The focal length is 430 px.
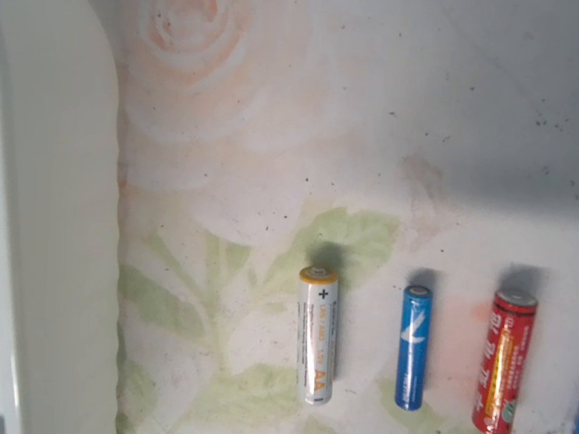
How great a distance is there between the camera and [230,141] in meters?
0.158

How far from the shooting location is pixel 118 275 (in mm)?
175

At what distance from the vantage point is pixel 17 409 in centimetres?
11.6

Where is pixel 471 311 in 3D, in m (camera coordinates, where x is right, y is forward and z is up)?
(0.066, 0.151, -0.032)

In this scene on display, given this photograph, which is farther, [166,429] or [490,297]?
[166,429]

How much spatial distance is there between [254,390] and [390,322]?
6.5cm

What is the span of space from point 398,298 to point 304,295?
0.035m

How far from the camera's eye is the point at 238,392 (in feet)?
0.600

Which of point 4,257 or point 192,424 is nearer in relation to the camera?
point 4,257

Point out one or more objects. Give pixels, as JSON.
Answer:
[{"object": "box wall", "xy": [57, 226]}]

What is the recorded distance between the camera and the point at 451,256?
149 millimetres

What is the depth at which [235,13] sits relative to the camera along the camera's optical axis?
5.80 inches

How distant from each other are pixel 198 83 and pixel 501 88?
103mm

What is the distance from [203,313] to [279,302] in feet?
0.110

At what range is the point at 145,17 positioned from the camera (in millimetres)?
155

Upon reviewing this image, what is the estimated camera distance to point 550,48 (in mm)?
128

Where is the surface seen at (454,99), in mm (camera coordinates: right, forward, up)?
(54, 137, 35)

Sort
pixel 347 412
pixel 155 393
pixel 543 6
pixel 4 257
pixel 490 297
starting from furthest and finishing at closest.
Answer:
pixel 155 393
pixel 347 412
pixel 490 297
pixel 543 6
pixel 4 257
